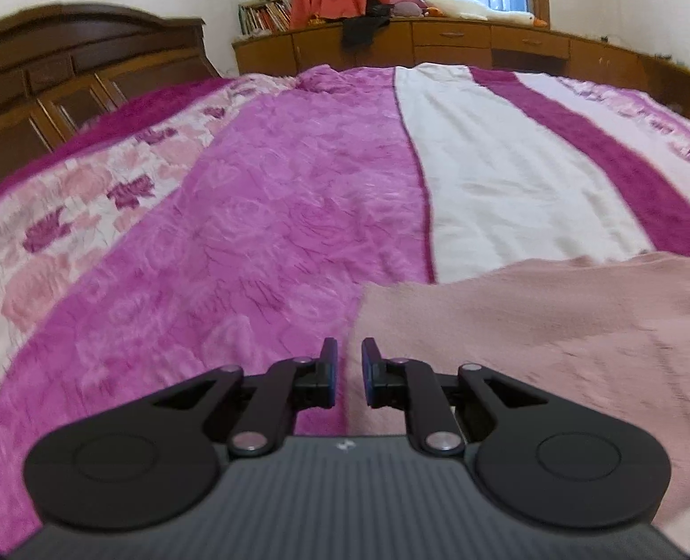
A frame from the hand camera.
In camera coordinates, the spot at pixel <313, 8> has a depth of 1.68 m.
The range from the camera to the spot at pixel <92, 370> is 0.22 m.
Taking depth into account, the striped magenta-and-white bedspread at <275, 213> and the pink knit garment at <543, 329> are 0.29 m apart.
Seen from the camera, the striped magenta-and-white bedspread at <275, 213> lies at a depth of 0.36 m.
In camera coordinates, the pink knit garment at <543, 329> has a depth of 0.21 m.
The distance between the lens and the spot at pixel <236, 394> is 0.08 m.
